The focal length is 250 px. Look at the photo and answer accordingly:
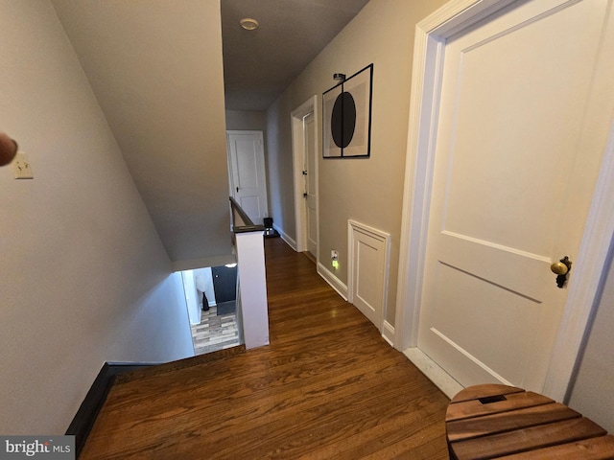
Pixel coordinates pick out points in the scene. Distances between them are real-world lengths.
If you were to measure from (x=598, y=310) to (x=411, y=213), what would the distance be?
868 mm

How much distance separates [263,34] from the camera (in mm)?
2107

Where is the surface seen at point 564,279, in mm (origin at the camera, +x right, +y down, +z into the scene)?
(975, 187, 935)

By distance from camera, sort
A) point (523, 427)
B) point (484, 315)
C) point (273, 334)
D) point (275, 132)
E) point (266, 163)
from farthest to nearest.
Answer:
point (266, 163) → point (275, 132) → point (273, 334) → point (484, 315) → point (523, 427)

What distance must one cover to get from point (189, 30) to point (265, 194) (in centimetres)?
398

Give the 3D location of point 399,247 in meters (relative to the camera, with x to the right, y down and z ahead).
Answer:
(0.63, 0.12, 1.67)

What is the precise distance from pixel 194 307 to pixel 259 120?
4267mm

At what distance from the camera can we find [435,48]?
1.32 meters

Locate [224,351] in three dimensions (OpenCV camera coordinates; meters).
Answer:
(-0.61, 0.91, 1.85)

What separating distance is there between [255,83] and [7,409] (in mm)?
3615

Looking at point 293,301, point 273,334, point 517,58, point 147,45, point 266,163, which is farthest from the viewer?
point 266,163

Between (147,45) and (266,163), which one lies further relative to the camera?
(266,163)

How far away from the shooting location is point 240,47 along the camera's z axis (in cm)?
231

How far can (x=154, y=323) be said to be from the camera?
2.58 meters

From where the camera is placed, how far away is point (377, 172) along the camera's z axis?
6.01ft

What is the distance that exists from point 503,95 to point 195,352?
563 centimetres

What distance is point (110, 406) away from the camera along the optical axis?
4.59 feet

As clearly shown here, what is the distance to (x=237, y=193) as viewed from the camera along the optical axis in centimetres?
524

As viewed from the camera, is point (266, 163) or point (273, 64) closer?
point (273, 64)

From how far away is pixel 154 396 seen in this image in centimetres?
147

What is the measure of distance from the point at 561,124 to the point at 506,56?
0.40 m

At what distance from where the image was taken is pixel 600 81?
819 mm

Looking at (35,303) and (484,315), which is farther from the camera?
(484,315)
